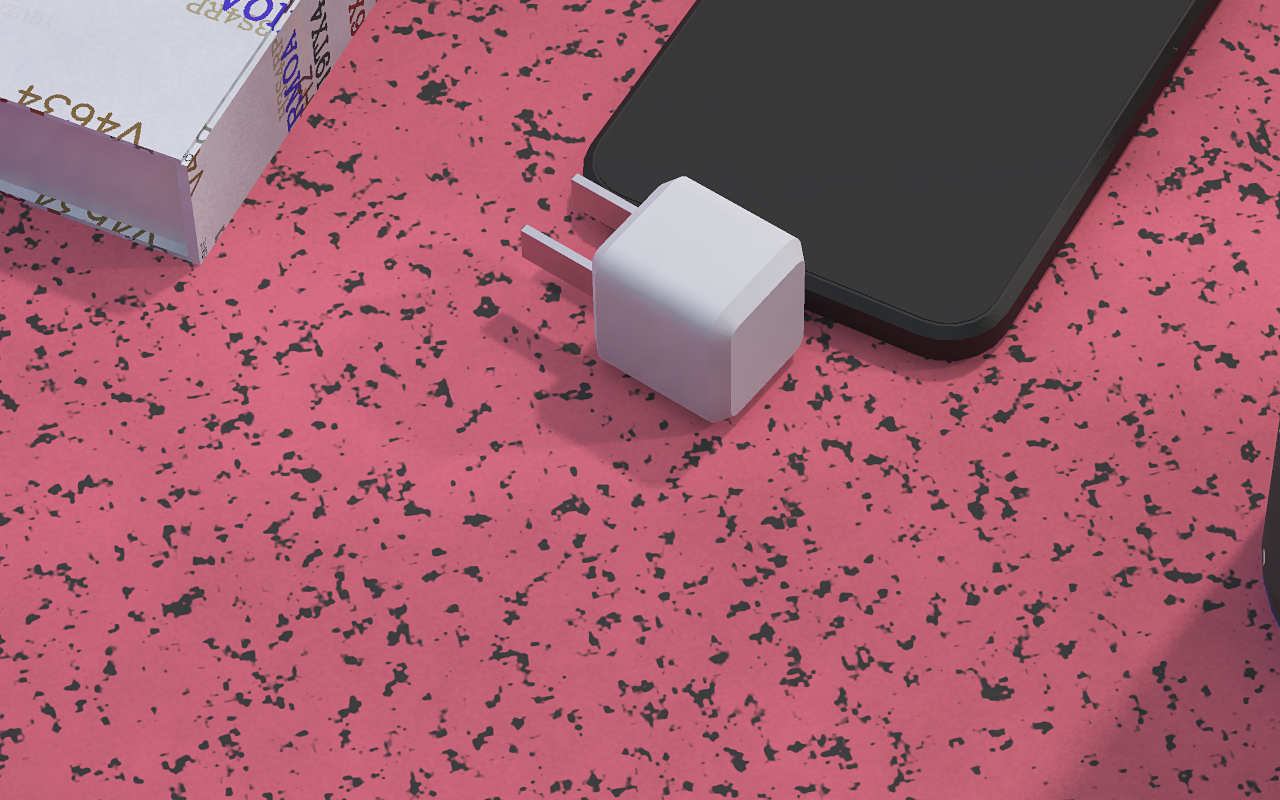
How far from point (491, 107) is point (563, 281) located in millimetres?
38

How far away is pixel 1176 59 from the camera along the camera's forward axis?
0.772 metres

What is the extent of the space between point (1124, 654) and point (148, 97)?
0.172 metres

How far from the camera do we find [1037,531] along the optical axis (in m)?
0.720

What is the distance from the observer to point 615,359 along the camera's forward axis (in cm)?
73.5

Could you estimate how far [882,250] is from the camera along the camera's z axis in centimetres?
74.3

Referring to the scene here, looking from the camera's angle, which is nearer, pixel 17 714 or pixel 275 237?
pixel 17 714

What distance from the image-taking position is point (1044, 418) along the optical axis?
0.733 m

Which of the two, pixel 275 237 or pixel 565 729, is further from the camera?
pixel 275 237

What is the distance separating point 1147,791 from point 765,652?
0.060 meters

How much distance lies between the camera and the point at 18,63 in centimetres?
74.8

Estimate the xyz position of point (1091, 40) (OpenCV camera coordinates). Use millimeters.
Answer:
(72, -57, 770)

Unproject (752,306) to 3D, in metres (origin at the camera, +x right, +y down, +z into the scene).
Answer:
(0.017, -0.014, 0.717)

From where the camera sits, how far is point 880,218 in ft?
2.452

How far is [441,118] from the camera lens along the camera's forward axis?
2.534 ft

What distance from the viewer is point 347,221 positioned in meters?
0.759

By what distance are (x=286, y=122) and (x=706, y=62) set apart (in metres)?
0.067

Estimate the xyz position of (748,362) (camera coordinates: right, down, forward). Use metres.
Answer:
(0.016, -0.006, 0.725)

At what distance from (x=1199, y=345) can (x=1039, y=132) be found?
4.4 centimetres

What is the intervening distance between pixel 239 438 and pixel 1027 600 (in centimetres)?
12.2
